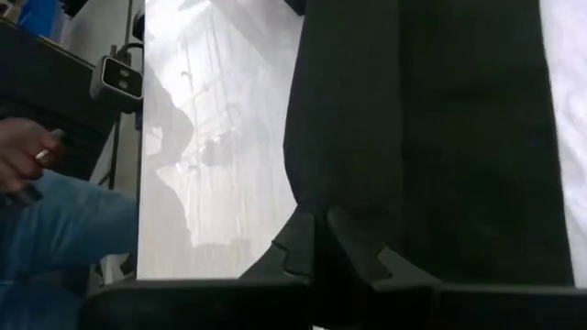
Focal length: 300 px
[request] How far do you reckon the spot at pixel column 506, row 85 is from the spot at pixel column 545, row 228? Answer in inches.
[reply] 2.7 inches
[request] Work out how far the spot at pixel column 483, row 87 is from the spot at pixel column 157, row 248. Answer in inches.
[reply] 10.3 inches
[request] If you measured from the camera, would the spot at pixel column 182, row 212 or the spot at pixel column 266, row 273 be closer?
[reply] the spot at pixel column 266, row 273
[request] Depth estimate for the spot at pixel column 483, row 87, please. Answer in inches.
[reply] 5.8 inches
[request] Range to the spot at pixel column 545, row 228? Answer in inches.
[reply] 4.7 inches
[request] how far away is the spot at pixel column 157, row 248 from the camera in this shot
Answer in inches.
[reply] 10.1 inches
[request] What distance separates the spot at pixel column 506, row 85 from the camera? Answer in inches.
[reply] 5.6 inches
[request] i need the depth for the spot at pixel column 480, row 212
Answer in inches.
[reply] 5.1 inches
